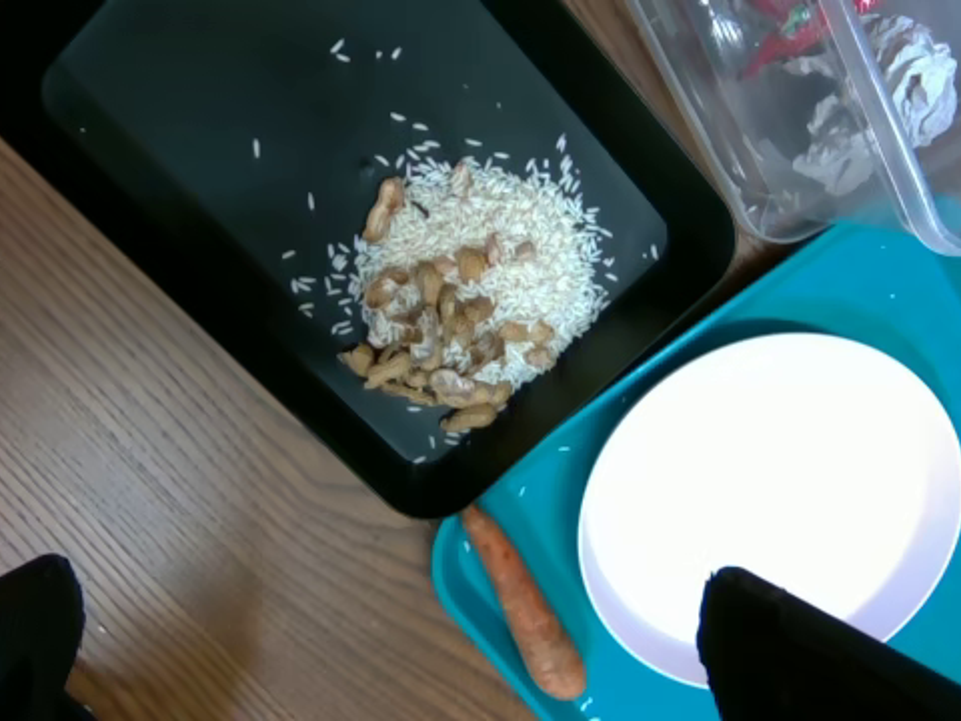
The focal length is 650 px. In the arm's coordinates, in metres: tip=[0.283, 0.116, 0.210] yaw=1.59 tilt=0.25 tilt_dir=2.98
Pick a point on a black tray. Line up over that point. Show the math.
Black tray: pixel (131, 89)
Spot straight below the gripper: (369, 342)
Gap right in the image ~ -0.102 m
Gap up in the image ~ 0.108 m
Image right, in the arm's axes = (cos(yaw), sin(yaw)) = (cos(1.59), sin(1.59)) = (-0.019, 1.000)
Image up, in the arm's axes = (-sin(yaw), cos(yaw)) = (-1.000, -0.019)
Move = gap right * image right + gap up * image up = -0.102 * (-0.019, 1.000) + 0.108 * (-1.000, -0.019) = (-0.106, -0.104) m
New position = tip + move = (0.283, 0.116) + (-0.106, -0.104) = (0.177, 0.012) m
Length of the move = sqrt((-0.106)**2 + (-0.104)**2) = 0.148 m
Lined up before the move (within 0.02 m)? 0.148 >= 0.02, so no
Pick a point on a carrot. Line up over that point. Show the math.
Carrot: pixel (553, 659)
Spot straight below the gripper: (369, 342)
Gap right in the image ~ 0.091 m
Gap up in the image ~ -0.154 m
Image right, in the arm's axes = (cos(yaw), sin(yaw)) = (cos(1.59), sin(1.59)) = (-0.019, 1.000)
Image up, in the arm's axes = (-sin(yaw), cos(yaw)) = (-1.000, -0.019)
Move = gap right * image right + gap up * image up = 0.091 * (-0.019, 1.000) + (-0.154) * (-1.000, -0.019) = (0.152, 0.094) m
New position = tip + move = (0.283, 0.116) + (0.152, 0.094) = (0.435, 0.210) m
Length of the move = sqrt(0.152**2 + 0.094**2) = 0.179 m
Lined up before the move (within 0.02 m)? 0.179 >= 0.02, so no
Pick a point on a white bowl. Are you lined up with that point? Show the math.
White bowl: pixel (779, 467)
Spot straight below the gripper: (369, 342)
Gap right in the image ~ 0.206 m
Gap up in the image ~ -0.063 m
Image right, in the arm's axes = (cos(yaw), sin(yaw)) = (cos(1.59), sin(1.59)) = (-0.019, 1.000)
Image up, in the arm's axes = (-sin(yaw), cos(yaw)) = (-1.000, -0.019)
Move = gap right * image right + gap up * image up = 0.206 * (-0.019, 1.000) + (-0.063) * (-1.000, -0.019) = (0.059, 0.207) m
New position = tip + move = (0.283, 0.116) + (0.059, 0.207) = (0.342, 0.323) m
Length of the move = sqrt(0.059**2 + 0.207**2) = 0.215 m
Lined up (within 0.02 m)? 0.215 >= 0.02, so no
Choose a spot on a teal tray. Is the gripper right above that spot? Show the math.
Teal tray: pixel (863, 287)
Spot straight below the gripper: (369, 342)
Gap right in the image ~ 0.234 m
Gap up in the image ~ 0.028 m
Image right, in the arm's axes = (cos(yaw), sin(yaw)) = (cos(1.59), sin(1.59)) = (-0.019, 1.000)
Image up, in the arm's axes = (-sin(yaw), cos(yaw)) = (-1.000, -0.019)
Move = gap right * image right + gap up * image up = 0.234 * (-0.019, 1.000) + 0.028 * (-1.000, -0.019) = (-0.032, 0.233) m
New position = tip + move = (0.283, 0.116) + (-0.032, 0.233) = (0.251, 0.349) m
Length of the move = sqrt((-0.032)**2 + 0.233**2) = 0.235 m
Lined up (within 0.02 m)? 0.235 >= 0.02, so no
